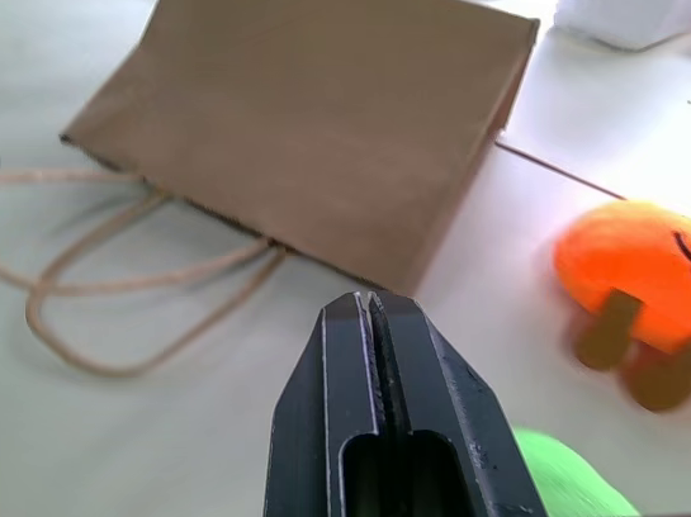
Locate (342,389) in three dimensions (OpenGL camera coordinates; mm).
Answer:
(0, -18, -68)

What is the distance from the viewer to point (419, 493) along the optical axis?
6.1cm

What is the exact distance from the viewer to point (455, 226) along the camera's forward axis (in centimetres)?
25.1

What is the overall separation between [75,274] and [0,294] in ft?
0.096

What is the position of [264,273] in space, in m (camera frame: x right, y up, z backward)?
(-0.036, -0.007, -0.220)

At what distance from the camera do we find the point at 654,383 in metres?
0.186

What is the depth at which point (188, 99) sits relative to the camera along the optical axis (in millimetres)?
258

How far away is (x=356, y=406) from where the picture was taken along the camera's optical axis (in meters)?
0.065

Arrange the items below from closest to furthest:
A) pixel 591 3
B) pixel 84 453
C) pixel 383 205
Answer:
1. pixel 84 453
2. pixel 383 205
3. pixel 591 3

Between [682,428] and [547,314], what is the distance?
0.063 metres

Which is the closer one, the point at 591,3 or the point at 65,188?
the point at 65,188

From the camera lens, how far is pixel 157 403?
0.576 ft

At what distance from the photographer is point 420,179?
8.87 inches

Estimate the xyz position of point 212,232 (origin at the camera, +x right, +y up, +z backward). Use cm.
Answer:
(-6.2, 1.2, -23.4)

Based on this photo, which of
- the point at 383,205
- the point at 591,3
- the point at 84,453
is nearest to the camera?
the point at 84,453

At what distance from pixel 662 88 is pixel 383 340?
0.375m

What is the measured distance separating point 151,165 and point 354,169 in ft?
0.332

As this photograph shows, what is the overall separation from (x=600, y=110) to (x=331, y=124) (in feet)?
0.640

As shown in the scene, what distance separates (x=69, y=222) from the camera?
22.7 cm

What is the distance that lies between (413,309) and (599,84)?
1.125 feet

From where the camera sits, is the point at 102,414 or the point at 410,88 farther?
the point at 410,88

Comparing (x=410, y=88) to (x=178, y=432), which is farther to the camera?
(x=410, y=88)

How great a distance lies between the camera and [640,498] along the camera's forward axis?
17.2 cm
